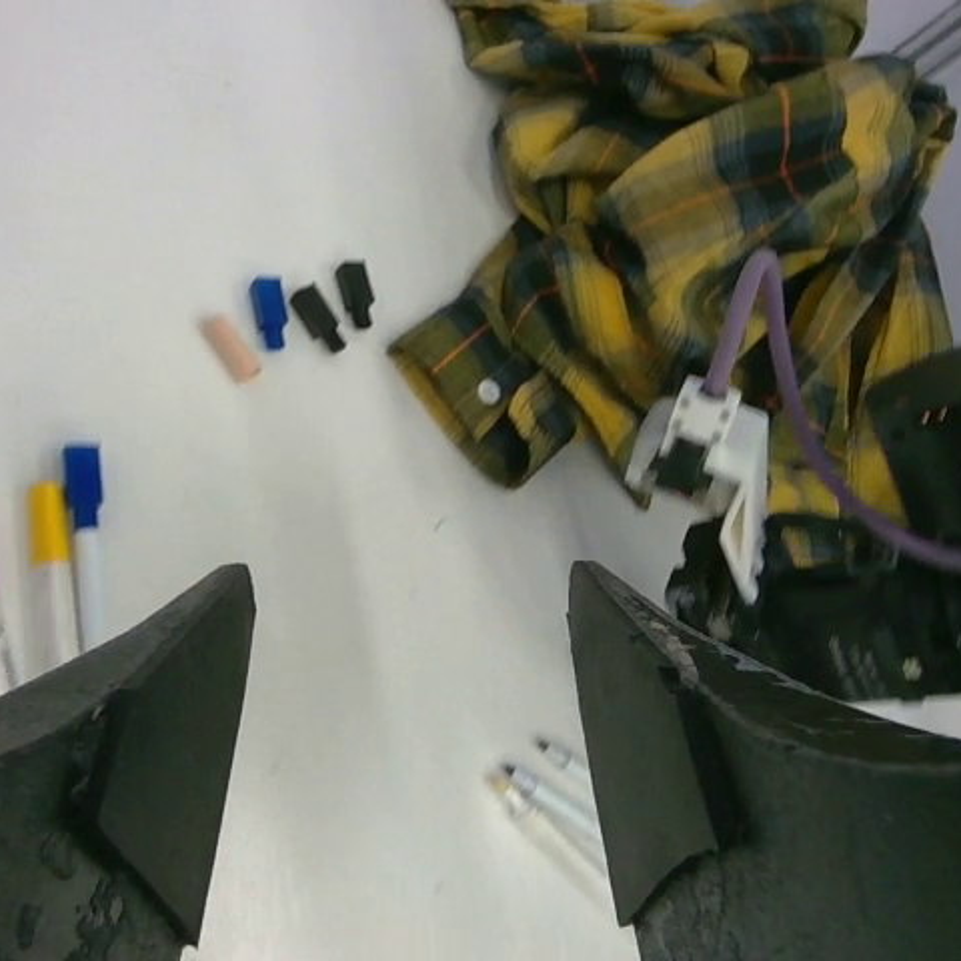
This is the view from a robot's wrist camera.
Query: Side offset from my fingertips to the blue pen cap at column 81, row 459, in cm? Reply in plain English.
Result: The side-to-side move that centers the gripper on the blue pen cap at column 81, row 459 is 12.4 cm to the left.
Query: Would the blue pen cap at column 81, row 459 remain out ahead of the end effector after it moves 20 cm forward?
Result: No
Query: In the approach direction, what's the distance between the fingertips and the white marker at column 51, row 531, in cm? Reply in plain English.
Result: Projected onto the approach axis, the distance from the fingertips to the white marker at column 51, row 531 comes to 8.5 cm.
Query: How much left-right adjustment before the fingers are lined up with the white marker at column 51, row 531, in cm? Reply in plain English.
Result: The left/right displacement of the white marker at column 51, row 531 relative to the tool tip is 13.0 cm to the left.
